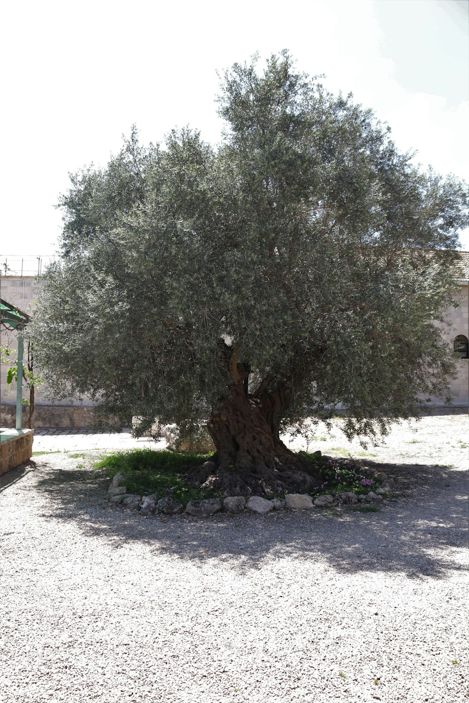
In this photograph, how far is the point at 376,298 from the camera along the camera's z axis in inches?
297

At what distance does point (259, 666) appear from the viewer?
130 inches

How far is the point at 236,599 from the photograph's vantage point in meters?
4.39

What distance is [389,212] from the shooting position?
9383 mm

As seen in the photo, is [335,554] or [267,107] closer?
[335,554]

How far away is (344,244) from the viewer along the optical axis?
8.02 metres

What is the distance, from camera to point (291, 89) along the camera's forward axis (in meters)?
8.27

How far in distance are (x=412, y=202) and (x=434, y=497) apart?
5.19 meters

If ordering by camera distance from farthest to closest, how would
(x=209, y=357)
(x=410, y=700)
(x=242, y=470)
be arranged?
(x=242, y=470), (x=209, y=357), (x=410, y=700)

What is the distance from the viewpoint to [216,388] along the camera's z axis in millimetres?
7719

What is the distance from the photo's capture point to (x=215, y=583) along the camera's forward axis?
4781 mm

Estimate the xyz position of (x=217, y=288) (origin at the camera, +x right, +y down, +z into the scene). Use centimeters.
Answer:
(-22, -79, 665)

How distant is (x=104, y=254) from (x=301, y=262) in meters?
2.92

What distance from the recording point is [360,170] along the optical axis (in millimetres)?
8164

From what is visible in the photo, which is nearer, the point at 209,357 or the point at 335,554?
the point at 335,554

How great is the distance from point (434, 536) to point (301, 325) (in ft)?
10.4

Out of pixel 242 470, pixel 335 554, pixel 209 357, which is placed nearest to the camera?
pixel 335 554

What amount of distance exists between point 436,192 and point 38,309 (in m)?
7.60

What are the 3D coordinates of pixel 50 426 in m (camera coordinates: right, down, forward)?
(-6.52, 2.65, 18.66)

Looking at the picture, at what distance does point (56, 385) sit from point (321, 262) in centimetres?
506

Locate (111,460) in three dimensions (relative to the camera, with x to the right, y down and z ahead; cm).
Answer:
(-257, 230, 1106)

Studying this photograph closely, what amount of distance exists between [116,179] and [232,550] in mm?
6412

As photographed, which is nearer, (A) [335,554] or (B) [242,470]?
(A) [335,554]
